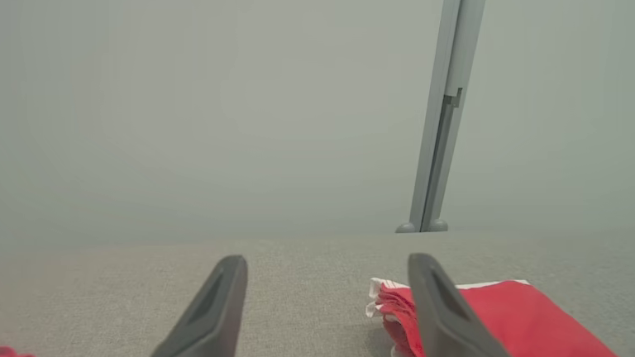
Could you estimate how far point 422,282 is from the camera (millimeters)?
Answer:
91 mm
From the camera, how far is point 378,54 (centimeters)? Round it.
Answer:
70 cm
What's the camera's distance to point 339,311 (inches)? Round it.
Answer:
13 in
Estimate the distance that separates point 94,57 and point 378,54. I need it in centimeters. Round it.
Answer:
43 cm
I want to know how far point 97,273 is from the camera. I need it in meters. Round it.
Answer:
0.40 m
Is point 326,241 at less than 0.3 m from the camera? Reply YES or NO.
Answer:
NO
